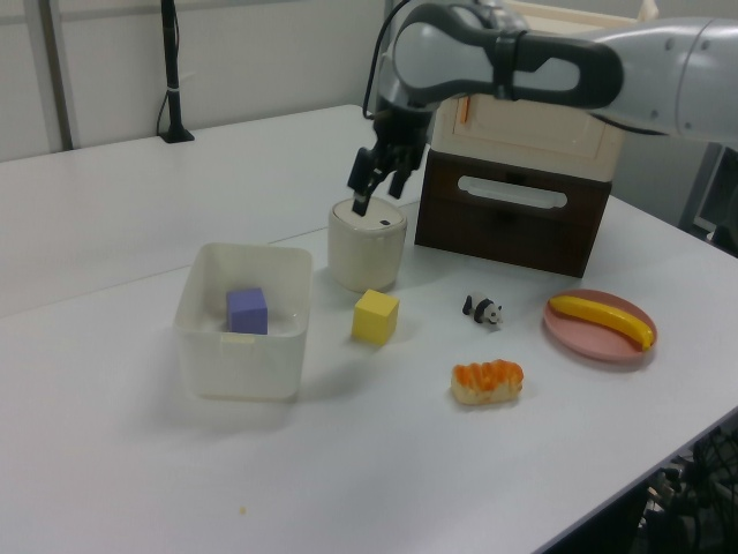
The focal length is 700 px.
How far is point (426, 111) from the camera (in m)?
0.940
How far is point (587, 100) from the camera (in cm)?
66.6
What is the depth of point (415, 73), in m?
0.751
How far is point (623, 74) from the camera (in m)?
0.649
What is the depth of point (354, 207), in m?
0.990
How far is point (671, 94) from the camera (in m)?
0.637
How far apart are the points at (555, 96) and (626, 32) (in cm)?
8.4
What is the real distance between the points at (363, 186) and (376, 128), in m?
0.079
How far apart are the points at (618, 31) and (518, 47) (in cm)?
9.3
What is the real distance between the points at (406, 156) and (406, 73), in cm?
23.0
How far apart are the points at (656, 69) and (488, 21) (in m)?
0.212
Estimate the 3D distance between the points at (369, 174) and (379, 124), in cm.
6.8
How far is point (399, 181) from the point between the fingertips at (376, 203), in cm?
5.1
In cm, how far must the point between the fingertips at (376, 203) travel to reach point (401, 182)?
5.2
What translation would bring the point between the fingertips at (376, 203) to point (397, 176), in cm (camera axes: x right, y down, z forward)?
3.1, -4.3, 1.4
